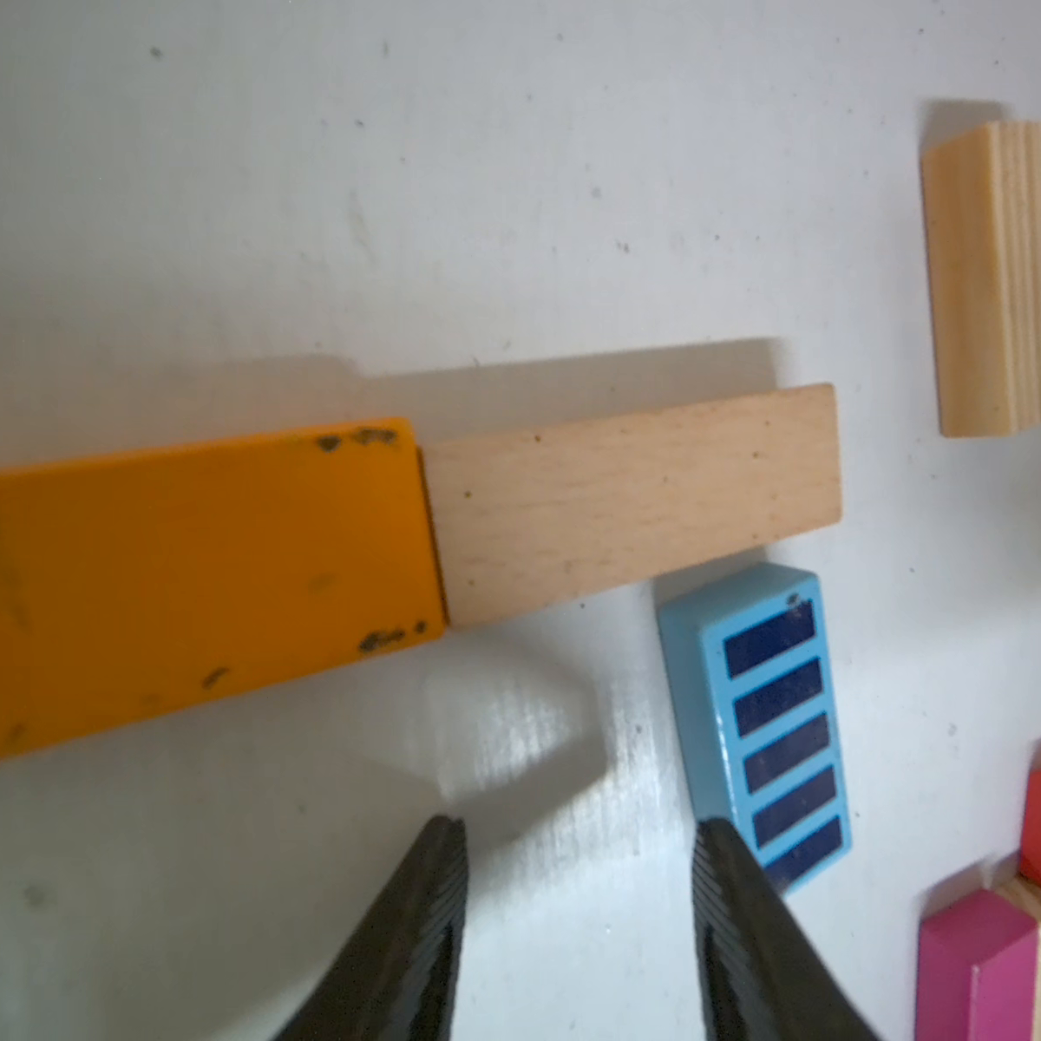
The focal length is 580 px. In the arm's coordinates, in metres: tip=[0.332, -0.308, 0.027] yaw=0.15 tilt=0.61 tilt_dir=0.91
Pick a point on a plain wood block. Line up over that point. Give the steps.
Plain wood block: at (637, 500)
Where the gripper would land: (560, 817)
Gap right in the image ~ 0.007 m
Gap up in the image ~ 0.053 m
Image right, in the arm's axes = (cos(yaw), sin(yaw)) = (cos(0.15), sin(0.15)) = (0.989, 0.149)
Image up, in the arm's axes = (-sin(yaw), cos(yaw)) = (-0.149, 0.989)
Move = gap right * image right + gap up * image up = 0.007 * (0.989, 0.149) + 0.053 * (-0.149, 0.989) = (-0.001, 0.053) m
Goal = tip + move = (0.332, -0.308) + (-0.001, 0.053) = (0.331, -0.255) m
Length of the move = sqrt((-0.001)**2 + 0.053**2) = 0.053 m
Lined up already (within 0.02 m)? 0.053 >= 0.02, so no
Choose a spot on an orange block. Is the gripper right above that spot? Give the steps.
Orange block: at (113, 596)
Where the gripper would land: (560, 817)
Gap right in the image ~ -0.059 m
Gap up in the image ~ 0.044 m
Image right, in the arm's axes = (cos(yaw), sin(yaw)) = (cos(0.15), sin(0.15)) = (0.989, 0.149)
Image up, in the arm's axes = (-sin(yaw), cos(yaw)) = (-0.149, 0.989)
Move = gap right * image right + gap up * image up = -0.059 * (0.989, 0.149) + 0.044 * (-0.149, 0.989) = (-0.065, 0.035) m
Goal = tip + move = (0.332, -0.308) + (-0.065, 0.035) = (0.267, -0.273) m
Length of the move = sqrt((-0.065)**2 + 0.035**2) = 0.074 m
Lined up (within 0.02 m)? 0.074 >= 0.02, so no
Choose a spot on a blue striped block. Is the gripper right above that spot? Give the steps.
Blue striped block: at (752, 722)
Where the gripper would land: (560, 817)
Gap right in the image ~ 0.033 m
Gap up in the image ~ 0.014 m
Image right, in the arm's axes = (cos(yaw), sin(yaw)) = (cos(0.15), sin(0.15)) = (0.989, 0.149)
Image up, in the arm's axes = (-sin(yaw), cos(yaw)) = (-0.149, 0.989)
Move = gap right * image right + gap up * image up = 0.033 * (0.989, 0.149) + 0.014 * (-0.149, 0.989) = (0.031, 0.019) m
Goal = tip + move = (0.332, -0.308) + (0.031, 0.019) = (0.363, -0.289) m
Length of the move = sqrt(0.031**2 + 0.019**2) = 0.036 m
Lined up (within 0.02 m)? 0.036 >= 0.02, so no
